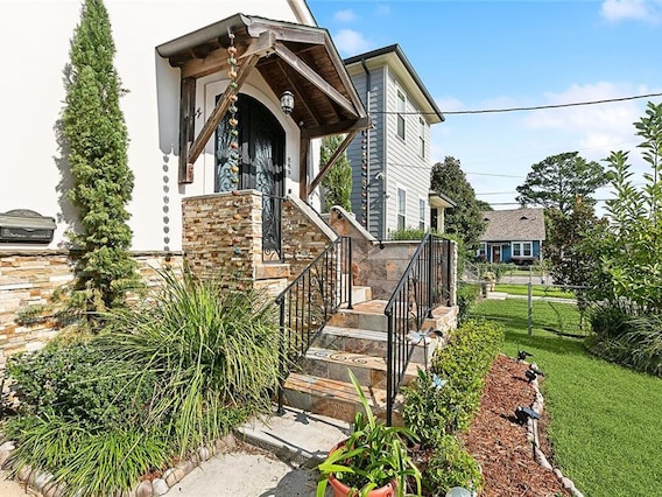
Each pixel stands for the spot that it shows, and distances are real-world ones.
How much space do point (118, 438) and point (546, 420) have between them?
400 cm

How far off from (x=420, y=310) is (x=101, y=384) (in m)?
3.33

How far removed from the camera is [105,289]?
467 cm

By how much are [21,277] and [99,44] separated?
116 inches

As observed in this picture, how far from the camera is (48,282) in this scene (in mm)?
4425

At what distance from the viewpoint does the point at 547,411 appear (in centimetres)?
387

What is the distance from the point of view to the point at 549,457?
2976mm

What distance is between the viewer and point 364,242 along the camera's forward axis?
613 cm

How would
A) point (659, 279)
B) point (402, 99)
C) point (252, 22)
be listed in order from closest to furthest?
point (252, 22), point (659, 279), point (402, 99)

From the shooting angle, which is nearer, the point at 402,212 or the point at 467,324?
the point at 467,324

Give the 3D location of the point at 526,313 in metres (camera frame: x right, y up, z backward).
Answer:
(5.65, -1.87, -10.12)

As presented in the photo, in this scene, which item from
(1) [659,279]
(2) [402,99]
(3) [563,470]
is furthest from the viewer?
(2) [402,99]

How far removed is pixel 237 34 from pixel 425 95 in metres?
10.3

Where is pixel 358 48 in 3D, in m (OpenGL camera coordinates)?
(0.88, 6.29, -11.27)

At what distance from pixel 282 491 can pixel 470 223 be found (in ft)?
76.1

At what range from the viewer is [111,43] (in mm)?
4737

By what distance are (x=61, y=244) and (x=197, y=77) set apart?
3.07 metres

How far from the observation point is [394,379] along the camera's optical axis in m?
3.41

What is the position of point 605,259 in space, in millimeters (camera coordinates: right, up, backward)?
(5036, -204, -6360)

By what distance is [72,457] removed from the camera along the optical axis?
2.78 meters

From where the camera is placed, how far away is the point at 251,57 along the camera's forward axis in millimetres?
4706

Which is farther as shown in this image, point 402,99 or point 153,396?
point 402,99

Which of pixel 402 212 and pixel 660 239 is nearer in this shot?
pixel 660 239
